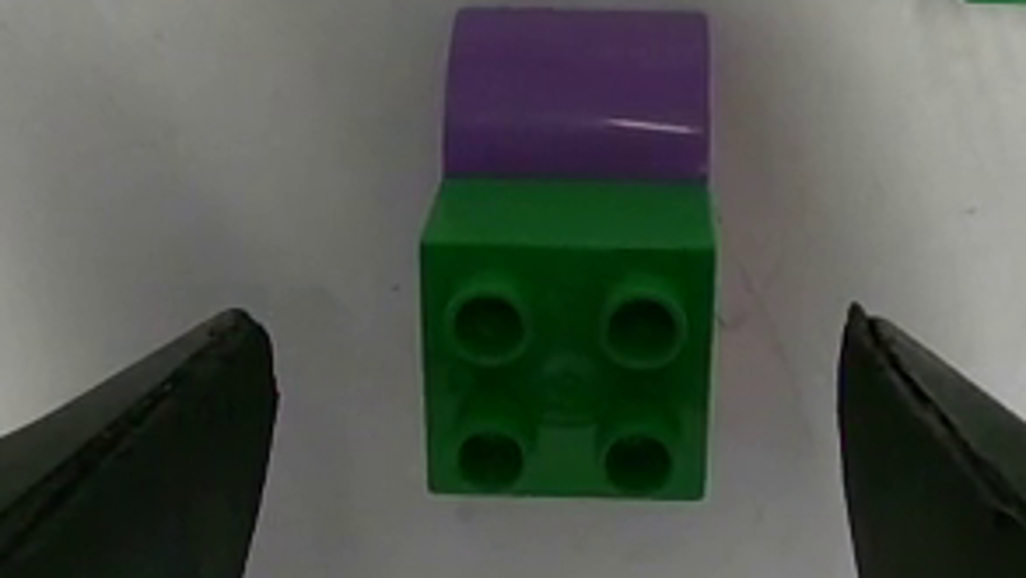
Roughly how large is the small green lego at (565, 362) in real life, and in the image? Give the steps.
Actual size: about 3.5 cm
Edges: (563, 494), (569, 182)
Size in the image = sqrt((569 - 563)^2 + (494 - 182)^2) = 312 px
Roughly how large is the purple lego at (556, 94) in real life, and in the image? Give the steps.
Actual size: about 3.1 cm
Edges: (450, 93), (709, 97)
Size in the image = sqrt((709 - 450)^2 + (97 - 93)^2) = 259 px
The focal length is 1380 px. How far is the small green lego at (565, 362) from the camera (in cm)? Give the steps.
Depth = focal length * actual size / size in the image = 1380 * 3.5 / 312 = 15.5 cm
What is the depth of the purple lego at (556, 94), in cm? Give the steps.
Depth = focal length * actual size / size in the image = 1380 * 3.1 / 259 = 16.5 cm
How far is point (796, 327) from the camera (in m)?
0.189
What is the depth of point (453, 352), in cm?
14.6
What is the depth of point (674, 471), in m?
0.148
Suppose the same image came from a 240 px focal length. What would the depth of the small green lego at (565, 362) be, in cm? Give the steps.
Depth = focal length * actual size / size in the image = 240 * 3.5 / 312 = 2.7 cm
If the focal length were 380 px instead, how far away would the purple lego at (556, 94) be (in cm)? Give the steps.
Depth = focal length * actual size / size in the image = 380 * 3.1 / 259 = 4.5 cm
